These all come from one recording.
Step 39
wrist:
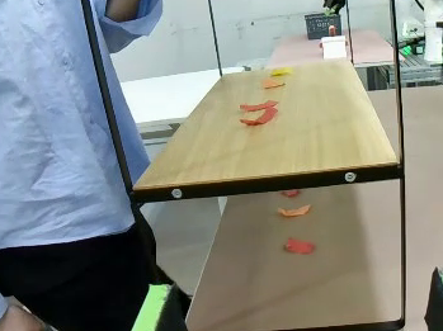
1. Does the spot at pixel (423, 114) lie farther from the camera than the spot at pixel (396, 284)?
yes
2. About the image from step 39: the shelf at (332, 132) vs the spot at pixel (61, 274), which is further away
the spot at pixel (61, 274)
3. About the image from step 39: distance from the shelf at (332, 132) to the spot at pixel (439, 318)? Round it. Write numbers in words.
twenty-eight centimetres
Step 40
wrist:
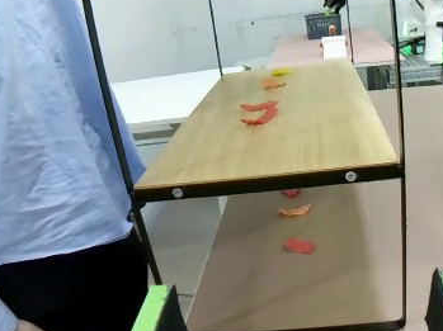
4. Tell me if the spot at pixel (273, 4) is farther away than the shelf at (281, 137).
yes
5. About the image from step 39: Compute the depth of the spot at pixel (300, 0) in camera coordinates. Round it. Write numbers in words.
three hundred forty-one centimetres
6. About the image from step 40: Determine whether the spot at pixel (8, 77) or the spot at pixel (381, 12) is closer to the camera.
the spot at pixel (8, 77)
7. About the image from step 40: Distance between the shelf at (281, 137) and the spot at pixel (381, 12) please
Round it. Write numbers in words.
two hundred seventy-eight centimetres
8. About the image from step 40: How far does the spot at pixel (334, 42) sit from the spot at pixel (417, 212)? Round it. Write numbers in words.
one hundred sixty-eight centimetres
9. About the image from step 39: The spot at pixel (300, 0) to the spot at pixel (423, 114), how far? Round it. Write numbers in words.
two hundred eighty-four centimetres
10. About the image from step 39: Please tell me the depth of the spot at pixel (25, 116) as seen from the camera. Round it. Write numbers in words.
forty-nine centimetres
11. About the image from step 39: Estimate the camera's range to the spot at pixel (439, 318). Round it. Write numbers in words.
twelve centimetres
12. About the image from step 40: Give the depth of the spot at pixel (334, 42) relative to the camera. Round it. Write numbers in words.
two hundred seven centimetres
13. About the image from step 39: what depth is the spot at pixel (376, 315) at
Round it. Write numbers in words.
thirty-nine centimetres
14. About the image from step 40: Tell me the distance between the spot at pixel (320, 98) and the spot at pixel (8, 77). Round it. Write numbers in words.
thirty-four centimetres
